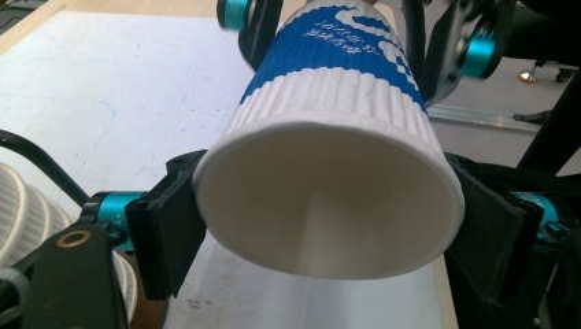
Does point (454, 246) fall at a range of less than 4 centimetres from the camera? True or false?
False
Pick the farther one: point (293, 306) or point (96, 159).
Point (96, 159)
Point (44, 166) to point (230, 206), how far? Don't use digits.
Eleven centimetres
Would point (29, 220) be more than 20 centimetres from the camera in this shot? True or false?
False
